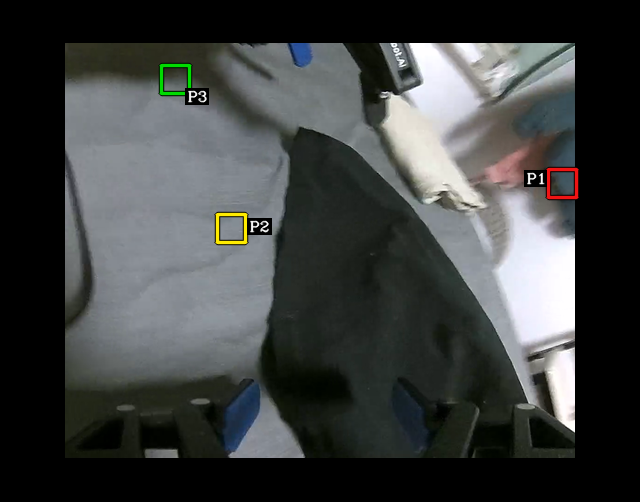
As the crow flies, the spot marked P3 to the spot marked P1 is 125.4 cm.
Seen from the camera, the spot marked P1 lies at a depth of 100.2 cm.
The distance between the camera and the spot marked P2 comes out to 19.0 cm.
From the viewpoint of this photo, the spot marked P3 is 21.1 cm away.
